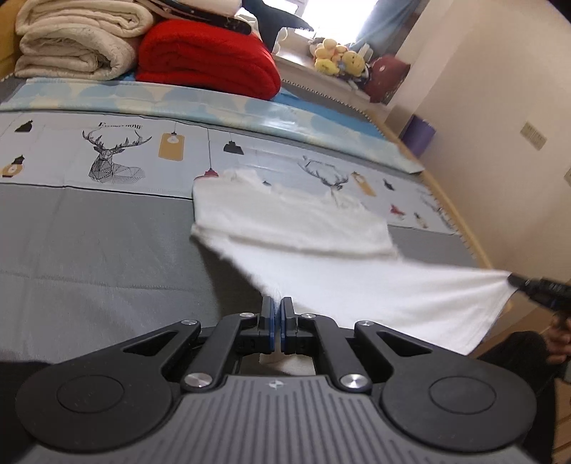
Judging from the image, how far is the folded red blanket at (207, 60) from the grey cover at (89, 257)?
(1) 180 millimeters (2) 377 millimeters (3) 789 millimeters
3

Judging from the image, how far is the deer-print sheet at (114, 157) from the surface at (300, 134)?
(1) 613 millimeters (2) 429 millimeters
1

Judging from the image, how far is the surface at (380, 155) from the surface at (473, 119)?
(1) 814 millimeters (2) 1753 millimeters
1

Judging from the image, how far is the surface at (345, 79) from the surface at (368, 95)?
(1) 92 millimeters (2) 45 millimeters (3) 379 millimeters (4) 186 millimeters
4

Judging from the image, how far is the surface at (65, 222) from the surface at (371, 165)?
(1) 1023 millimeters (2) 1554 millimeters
1

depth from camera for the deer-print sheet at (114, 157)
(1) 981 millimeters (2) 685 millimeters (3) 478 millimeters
3

